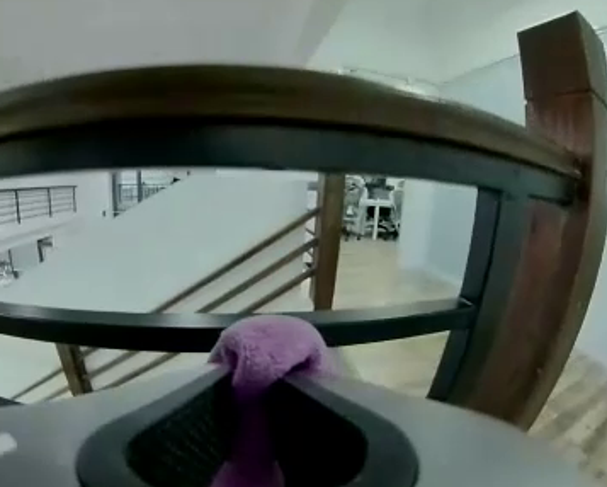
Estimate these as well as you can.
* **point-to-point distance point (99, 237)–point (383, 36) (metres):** 3.56
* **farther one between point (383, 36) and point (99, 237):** point (383, 36)
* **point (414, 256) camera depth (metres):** 3.27
